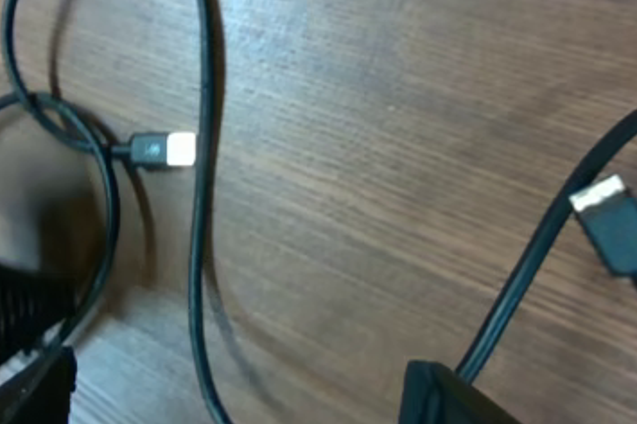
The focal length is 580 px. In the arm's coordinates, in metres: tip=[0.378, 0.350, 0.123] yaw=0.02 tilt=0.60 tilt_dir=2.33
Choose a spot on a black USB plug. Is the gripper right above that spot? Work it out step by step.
Black USB plug: pixel (605, 205)
Spot straight below the gripper: (392, 271)
Error right in the picture ≈ 0.063 m
Error up in the picture ≈ 0.028 m
Picture right, in the arm's axes = (cos(yaw), sin(yaw)) = (cos(0.02), sin(0.02)) = (1.000, 0.020)
Picture up, in the arm's axes = (-sin(yaw), cos(yaw)) = (-0.020, 1.000)
Move = error right · picture right + error up · picture up = 0.063 · (1.000, 0.020) + 0.028 · (-0.020, 1.000) = (0.062, 0.029) m
New position = tip + move = (0.378, 0.350) + (0.062, 0.029) = (0.440, 0.379) m
Length of the move = √(0.062² + 0.029²) = 0.068 m
Lined up (within 0.02 m)? 0.068 ≥ 0.02, so no
